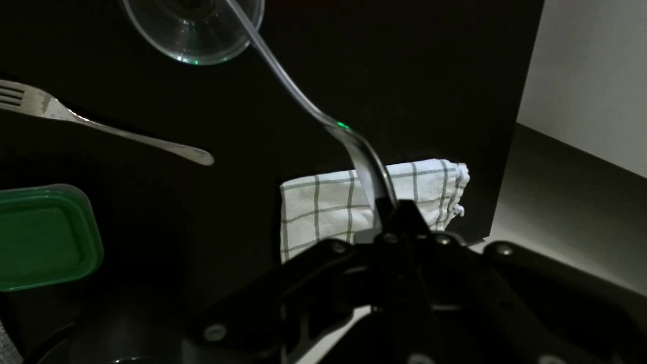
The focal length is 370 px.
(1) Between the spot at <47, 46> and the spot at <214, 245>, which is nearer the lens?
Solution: the spot at <47, 46>
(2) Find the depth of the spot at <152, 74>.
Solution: 29.7cm
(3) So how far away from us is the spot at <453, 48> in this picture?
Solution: 38.3cm
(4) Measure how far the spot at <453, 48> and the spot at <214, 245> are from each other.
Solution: 32.4cm
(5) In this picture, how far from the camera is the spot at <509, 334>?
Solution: 7.6cm
